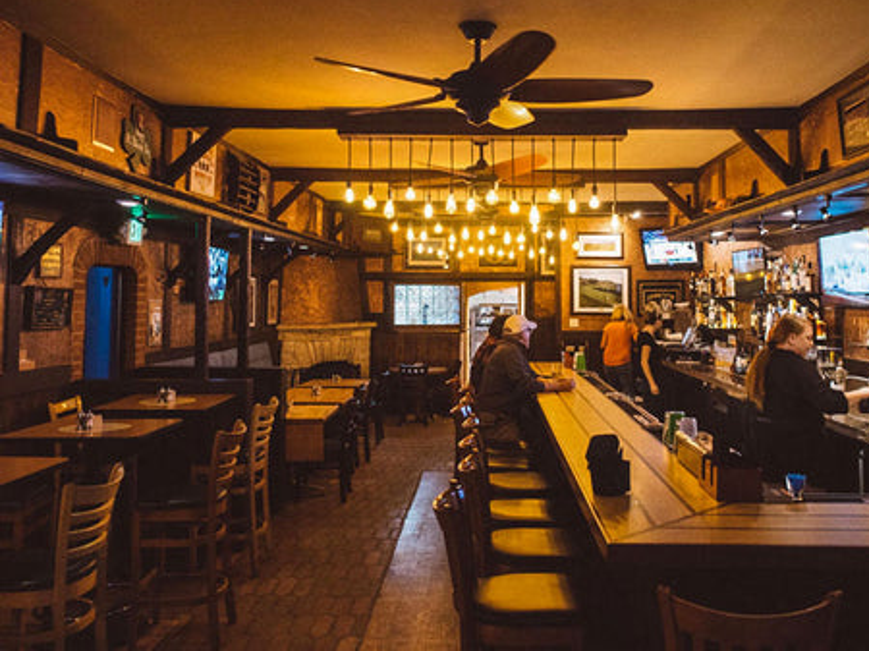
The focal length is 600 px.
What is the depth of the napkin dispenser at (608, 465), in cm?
246.5
